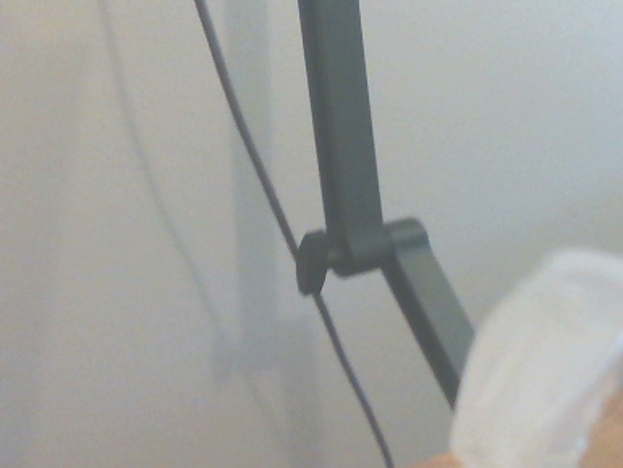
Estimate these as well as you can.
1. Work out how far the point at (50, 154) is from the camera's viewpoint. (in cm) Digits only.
58
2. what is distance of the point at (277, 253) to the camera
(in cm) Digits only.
68
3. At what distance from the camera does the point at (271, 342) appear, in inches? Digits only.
28
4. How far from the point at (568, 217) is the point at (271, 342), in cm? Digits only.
27
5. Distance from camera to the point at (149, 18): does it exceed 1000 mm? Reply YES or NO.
NO
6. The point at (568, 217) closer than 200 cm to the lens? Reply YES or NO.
YES
